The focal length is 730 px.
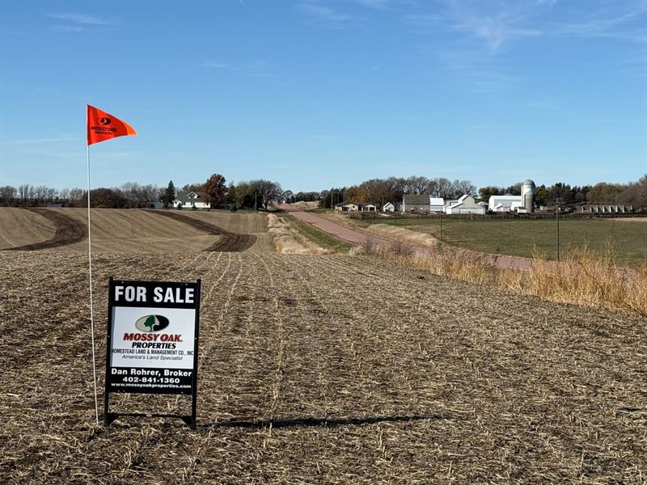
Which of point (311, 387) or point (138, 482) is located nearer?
point (138, 482)

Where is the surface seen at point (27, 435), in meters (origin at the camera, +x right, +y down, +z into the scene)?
(-2.59, 1.68, 6.39)

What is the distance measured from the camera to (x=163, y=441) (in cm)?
639

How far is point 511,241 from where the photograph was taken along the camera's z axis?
206ft

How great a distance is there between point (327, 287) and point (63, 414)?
42.1ft

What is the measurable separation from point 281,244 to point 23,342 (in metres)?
49.1

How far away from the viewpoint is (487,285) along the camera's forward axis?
73.3 ft

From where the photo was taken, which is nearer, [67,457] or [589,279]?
[67,457]

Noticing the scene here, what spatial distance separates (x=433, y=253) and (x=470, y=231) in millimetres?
49821

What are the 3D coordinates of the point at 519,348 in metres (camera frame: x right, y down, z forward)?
(3.02, 1.64, 11.28)

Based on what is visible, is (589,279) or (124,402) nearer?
(124,402)

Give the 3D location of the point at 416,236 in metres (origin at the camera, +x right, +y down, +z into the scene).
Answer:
(8.22, -0.54, 65.00)

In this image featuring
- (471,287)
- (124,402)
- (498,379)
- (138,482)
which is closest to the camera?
(138,482)

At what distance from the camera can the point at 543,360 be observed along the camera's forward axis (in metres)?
10.4

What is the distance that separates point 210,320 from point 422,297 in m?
6.49

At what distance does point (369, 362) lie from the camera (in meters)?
9.89

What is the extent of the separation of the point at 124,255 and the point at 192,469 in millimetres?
23211

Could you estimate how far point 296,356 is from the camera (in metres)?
10.1

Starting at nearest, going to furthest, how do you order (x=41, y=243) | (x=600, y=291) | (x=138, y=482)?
1. (x=138, y=482)
2. (x=600, y=291)
3. (x=41, y=243)

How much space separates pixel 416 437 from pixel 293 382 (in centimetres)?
234

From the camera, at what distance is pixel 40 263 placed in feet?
72.2

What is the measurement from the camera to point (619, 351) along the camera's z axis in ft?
36.9

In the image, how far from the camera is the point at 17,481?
5371mm
